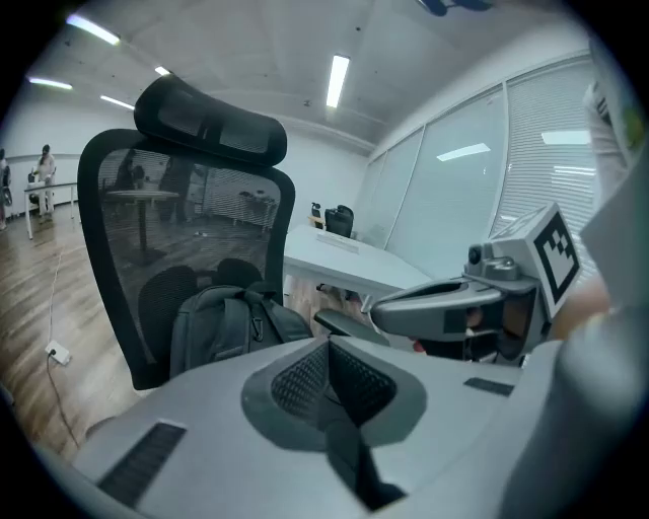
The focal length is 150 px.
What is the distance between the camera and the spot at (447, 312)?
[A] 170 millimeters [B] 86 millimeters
[B]
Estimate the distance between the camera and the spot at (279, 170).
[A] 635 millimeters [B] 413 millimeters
[B]
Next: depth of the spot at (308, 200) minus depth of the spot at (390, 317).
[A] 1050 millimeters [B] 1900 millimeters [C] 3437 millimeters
[C]
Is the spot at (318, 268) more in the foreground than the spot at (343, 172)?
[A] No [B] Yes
[B]
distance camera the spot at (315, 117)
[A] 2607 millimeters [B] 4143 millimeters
[A]
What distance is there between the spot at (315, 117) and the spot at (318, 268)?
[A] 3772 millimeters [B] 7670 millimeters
[A]
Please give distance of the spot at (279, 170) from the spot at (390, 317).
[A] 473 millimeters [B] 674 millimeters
[A]
